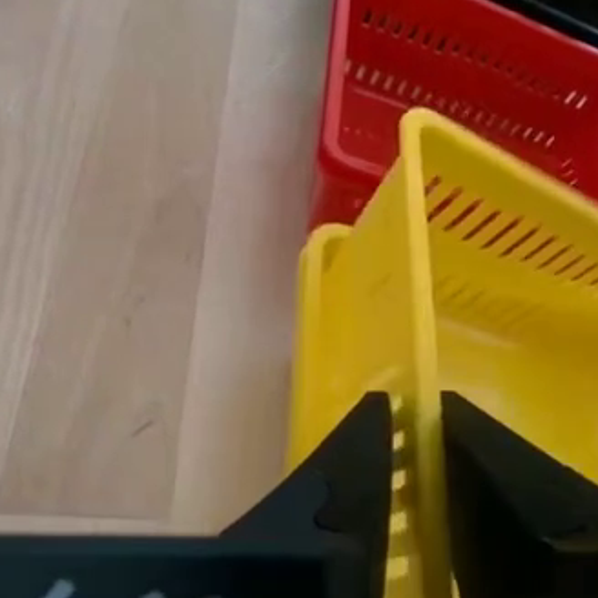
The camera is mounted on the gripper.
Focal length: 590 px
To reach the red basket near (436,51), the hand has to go right.
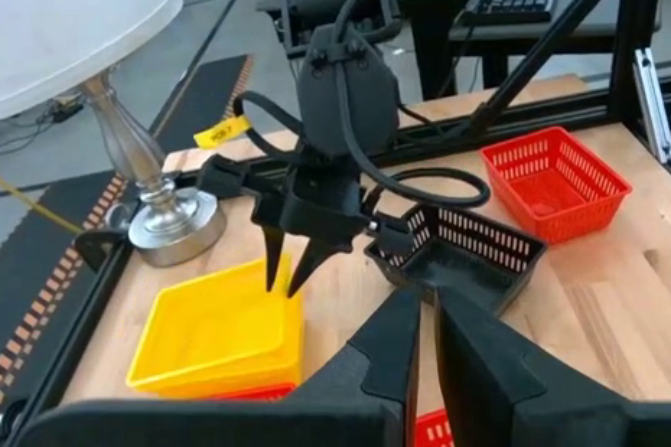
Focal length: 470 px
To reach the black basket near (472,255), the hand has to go right.
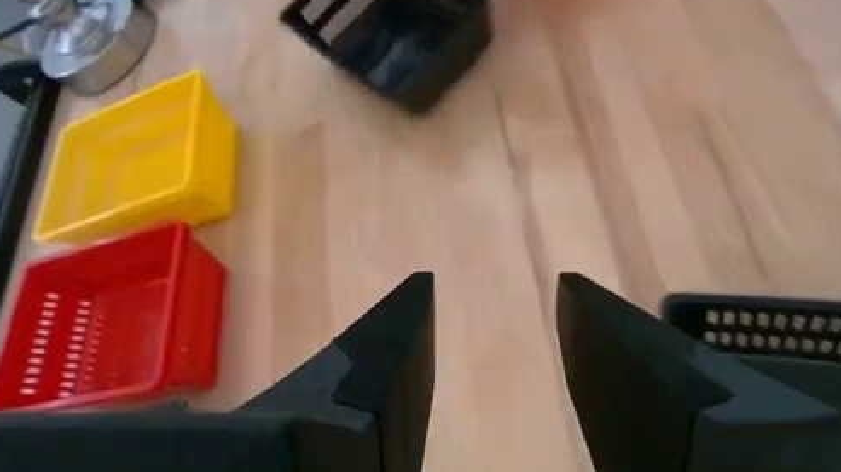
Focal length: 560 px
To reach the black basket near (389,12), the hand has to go left.
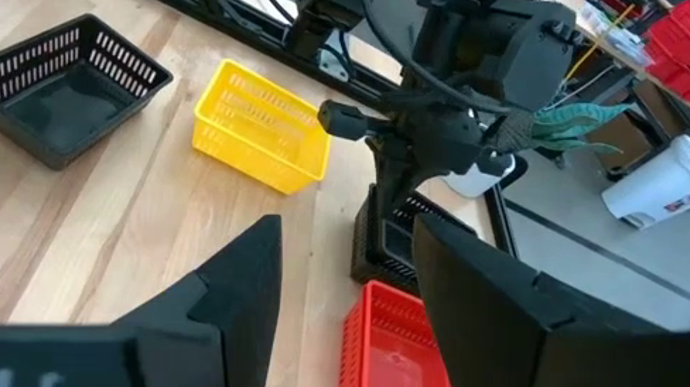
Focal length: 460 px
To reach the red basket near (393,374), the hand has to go right.
